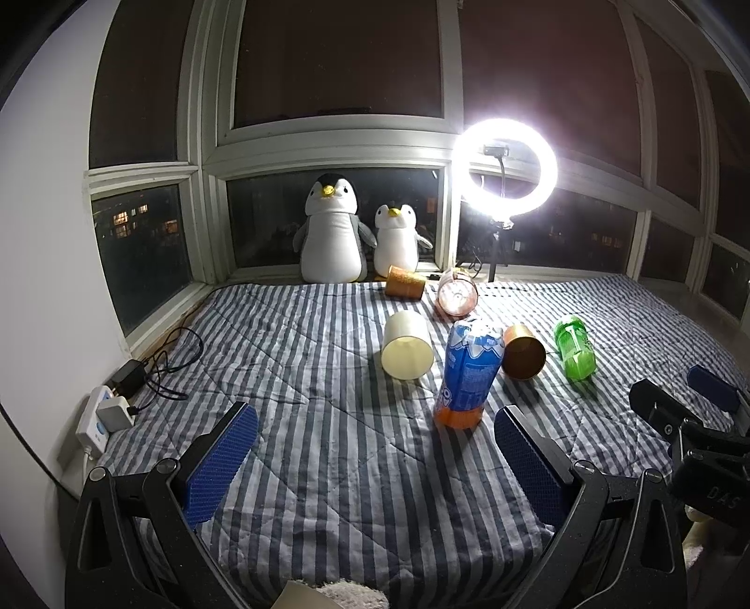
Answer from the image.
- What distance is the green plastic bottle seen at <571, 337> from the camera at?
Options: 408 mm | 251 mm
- 408 mm
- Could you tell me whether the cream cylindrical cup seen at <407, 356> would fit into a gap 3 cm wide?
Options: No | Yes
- No
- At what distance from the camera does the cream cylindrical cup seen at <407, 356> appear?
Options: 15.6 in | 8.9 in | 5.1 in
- 15.6 in
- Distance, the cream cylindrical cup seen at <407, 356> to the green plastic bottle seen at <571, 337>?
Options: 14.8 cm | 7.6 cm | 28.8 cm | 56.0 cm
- 28.8 cm
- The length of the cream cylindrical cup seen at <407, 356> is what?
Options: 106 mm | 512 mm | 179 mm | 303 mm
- 106 mm
